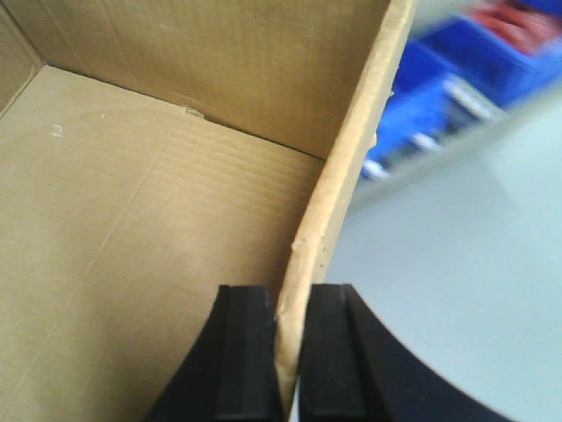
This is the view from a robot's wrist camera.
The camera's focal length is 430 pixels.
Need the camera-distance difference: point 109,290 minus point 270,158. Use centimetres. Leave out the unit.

-4.9

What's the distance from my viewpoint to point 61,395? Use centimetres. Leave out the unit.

26.8

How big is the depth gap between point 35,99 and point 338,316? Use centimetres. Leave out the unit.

27.5

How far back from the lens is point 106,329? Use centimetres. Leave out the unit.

28.0

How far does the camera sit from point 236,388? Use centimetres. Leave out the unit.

7.3

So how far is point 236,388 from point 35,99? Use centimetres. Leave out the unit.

37.5

